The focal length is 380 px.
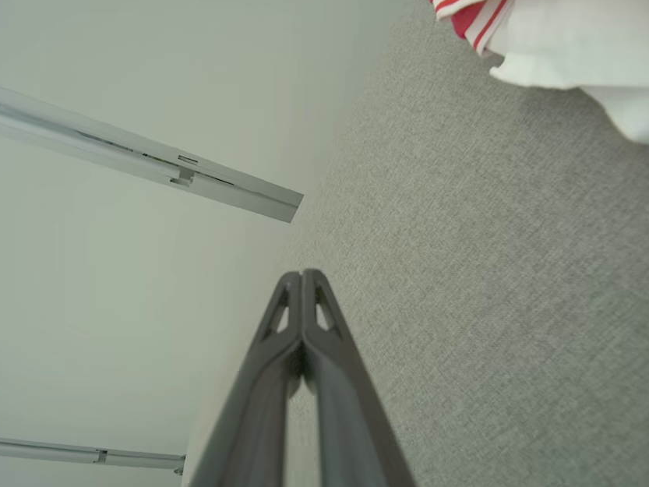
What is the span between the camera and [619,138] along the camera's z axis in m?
0.144

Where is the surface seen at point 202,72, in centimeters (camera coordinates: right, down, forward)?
(-19.6, -27.7, 60.5)

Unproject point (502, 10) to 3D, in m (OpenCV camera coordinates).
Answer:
(0.076, -0.101, 0.172)

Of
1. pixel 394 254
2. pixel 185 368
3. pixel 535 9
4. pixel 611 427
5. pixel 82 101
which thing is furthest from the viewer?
pixel 185 368

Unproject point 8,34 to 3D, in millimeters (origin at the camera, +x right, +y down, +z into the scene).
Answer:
(-455, -304, 504)

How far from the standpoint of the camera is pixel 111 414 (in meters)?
1.012

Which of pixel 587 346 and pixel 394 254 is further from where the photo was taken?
pixel 394 254

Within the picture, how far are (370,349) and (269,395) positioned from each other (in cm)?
17.0

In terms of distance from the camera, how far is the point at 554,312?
147 millimetres

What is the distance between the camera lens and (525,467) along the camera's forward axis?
0.140 meters

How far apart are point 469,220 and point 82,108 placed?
2.100 ft

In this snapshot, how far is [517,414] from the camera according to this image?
0.147m

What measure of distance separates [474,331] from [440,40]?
7.83 inches

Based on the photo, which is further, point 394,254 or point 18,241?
point 18,241

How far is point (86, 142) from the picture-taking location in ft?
1.988

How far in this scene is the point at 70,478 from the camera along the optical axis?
98.3 cm

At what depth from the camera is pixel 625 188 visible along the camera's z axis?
0.454ft

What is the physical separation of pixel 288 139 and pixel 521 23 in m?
0.580

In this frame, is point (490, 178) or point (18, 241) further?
point (18, 241)

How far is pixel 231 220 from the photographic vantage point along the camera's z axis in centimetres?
77.2

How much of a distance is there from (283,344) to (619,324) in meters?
0.115

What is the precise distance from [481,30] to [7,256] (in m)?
0.853

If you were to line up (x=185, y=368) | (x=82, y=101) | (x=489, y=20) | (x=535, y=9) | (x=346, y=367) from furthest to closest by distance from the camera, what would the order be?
(x=185, y=368)
(x=82, y=101)
(x=489, y=20)
(x=535, y=9)
(x=346, y=367)
